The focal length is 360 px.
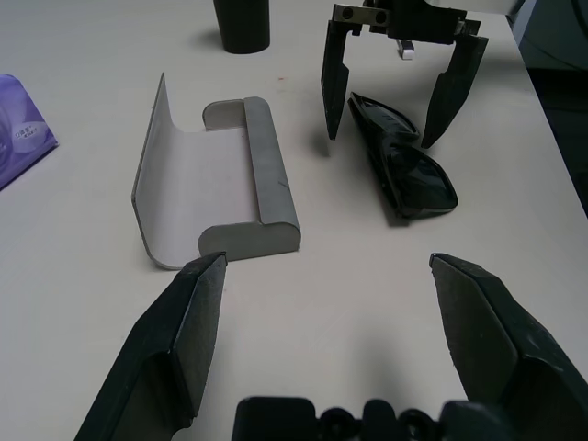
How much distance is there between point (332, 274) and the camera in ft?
0.656

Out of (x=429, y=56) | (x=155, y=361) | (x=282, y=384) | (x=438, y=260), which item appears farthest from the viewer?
(x=429, y=56)

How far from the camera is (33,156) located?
290mm

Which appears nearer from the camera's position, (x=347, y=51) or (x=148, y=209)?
(x=148, y=209)

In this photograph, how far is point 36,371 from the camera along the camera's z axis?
168 millimetres

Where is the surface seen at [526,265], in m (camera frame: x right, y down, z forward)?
(0.127, 0.023, 0.197)

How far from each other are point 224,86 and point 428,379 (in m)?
0.337

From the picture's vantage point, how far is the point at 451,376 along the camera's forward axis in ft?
0.514

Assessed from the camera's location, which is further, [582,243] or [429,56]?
[429,56]

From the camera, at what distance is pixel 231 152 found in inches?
11.37

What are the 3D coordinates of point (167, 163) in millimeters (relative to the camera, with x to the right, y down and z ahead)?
(-95, -44, 267)

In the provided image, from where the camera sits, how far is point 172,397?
0.082 metres

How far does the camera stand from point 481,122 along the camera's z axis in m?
0.303

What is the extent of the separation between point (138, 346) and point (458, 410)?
0.064 metres

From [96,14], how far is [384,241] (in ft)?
2.241

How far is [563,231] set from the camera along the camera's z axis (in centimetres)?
21.2

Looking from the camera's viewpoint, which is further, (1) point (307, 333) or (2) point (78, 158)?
(2) point (78, 158)

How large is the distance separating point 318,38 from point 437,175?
0.326m

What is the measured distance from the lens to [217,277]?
118mm

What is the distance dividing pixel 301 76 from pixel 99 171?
226 mm

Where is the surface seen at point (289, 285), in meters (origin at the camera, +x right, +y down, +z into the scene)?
(-0.003, 0.034, 0.196)

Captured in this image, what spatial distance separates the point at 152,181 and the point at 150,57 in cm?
31.7

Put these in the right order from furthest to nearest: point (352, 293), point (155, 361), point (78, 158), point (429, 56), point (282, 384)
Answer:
point (429, 56), point (78, 158), point (352, 293), point (282, 384), point (155, 361)
